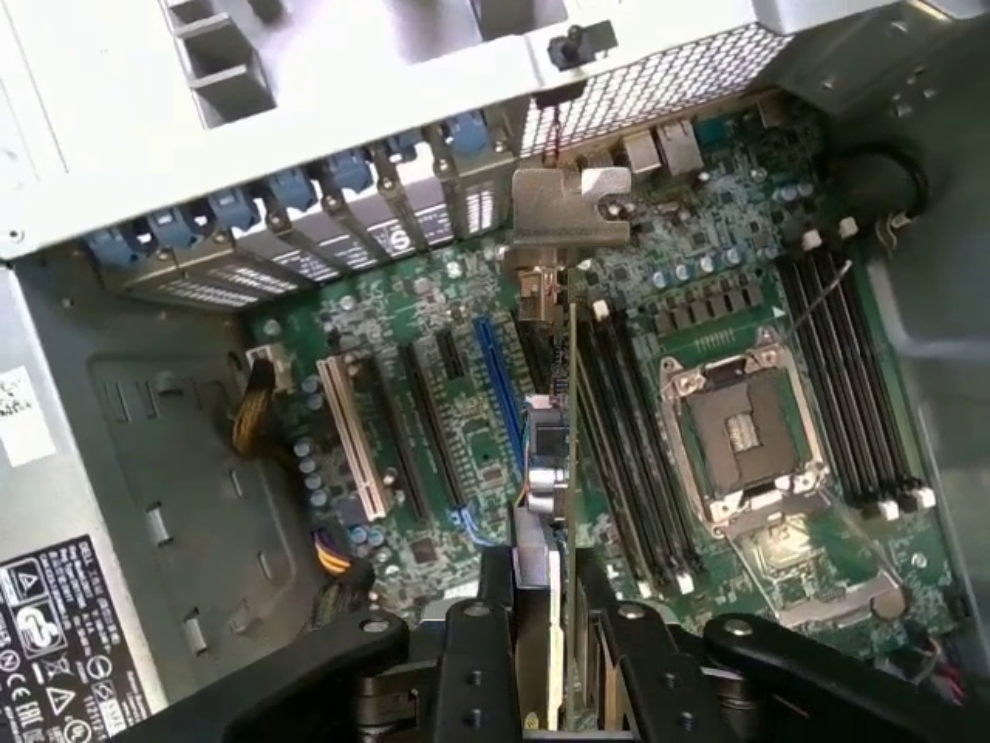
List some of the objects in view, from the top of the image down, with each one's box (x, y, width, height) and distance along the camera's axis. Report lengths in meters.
1. green motherboard: [249, 111, 705, 545]; 0.322 m
2. black cable: [831, 142, 100, 78]; 0.275 m

